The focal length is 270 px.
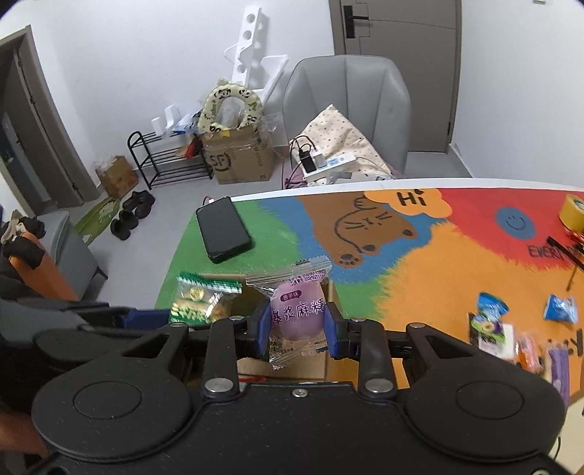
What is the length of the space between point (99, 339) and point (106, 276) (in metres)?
1.75

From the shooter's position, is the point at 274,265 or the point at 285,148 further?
the point at 285,148

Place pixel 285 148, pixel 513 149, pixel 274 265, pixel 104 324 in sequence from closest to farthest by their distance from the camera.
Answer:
pixel 104 324, pixel 274 265, pixel 513 149, pixel 285 148

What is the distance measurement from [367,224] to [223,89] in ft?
4.45

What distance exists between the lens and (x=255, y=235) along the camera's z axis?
47.0 centimetres

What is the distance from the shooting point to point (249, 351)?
0.311 feet

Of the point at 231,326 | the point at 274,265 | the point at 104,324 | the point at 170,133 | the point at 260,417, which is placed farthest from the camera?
the point at 170,133

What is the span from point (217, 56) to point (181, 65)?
28.3 centimetres

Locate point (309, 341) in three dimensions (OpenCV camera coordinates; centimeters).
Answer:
(0.5, 5.2, 13.7)

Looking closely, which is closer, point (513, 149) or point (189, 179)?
point (513, 149)

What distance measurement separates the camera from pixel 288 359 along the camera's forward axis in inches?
5.47

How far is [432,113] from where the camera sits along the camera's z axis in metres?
1.69

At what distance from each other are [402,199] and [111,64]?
234.5 centimetres

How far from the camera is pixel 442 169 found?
68.67 inches

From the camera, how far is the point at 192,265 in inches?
17.29

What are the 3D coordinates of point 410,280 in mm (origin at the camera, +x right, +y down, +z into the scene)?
(157, 54, 365)

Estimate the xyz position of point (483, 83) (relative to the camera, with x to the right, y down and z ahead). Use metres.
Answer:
(1.100, -0.952, 1.145)

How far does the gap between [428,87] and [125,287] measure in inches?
93.89

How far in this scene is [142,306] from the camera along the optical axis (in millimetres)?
1266

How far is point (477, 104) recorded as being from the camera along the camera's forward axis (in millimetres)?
1288

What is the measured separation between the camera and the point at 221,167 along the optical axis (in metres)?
1.79

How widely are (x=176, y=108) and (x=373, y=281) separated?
6.716 ft
